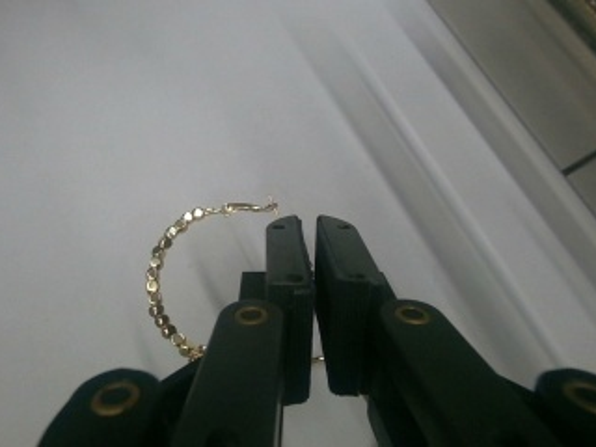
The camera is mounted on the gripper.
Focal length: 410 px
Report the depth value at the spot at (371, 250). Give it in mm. 138
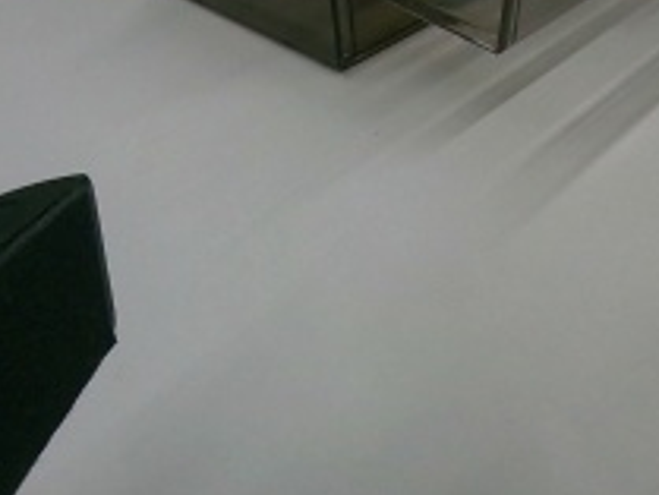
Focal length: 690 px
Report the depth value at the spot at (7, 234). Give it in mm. 75
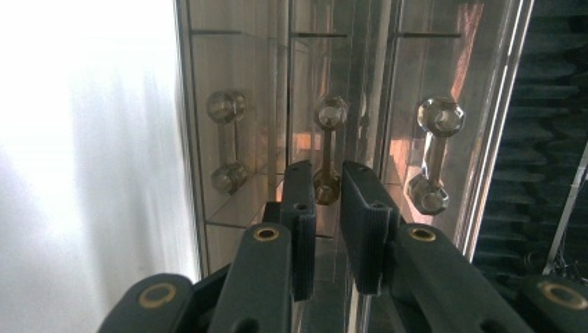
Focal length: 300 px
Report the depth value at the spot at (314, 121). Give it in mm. 82
